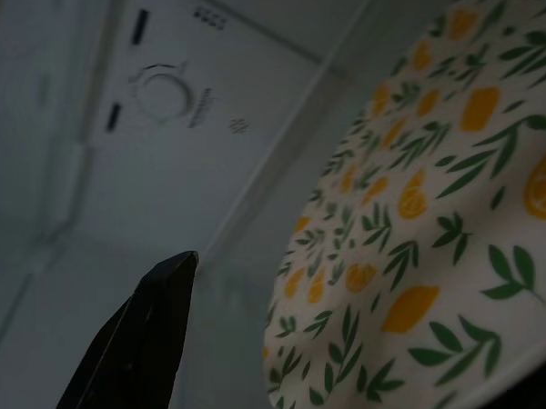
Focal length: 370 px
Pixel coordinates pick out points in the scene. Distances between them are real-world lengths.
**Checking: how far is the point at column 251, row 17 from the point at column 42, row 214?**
around 294 millimetres

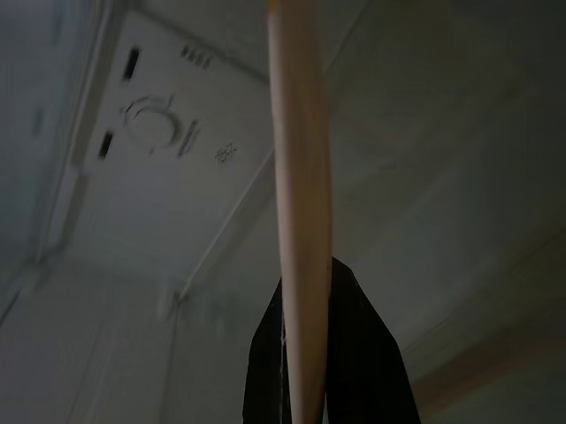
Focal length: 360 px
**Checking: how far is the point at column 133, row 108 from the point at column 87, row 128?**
around 46 millimetres

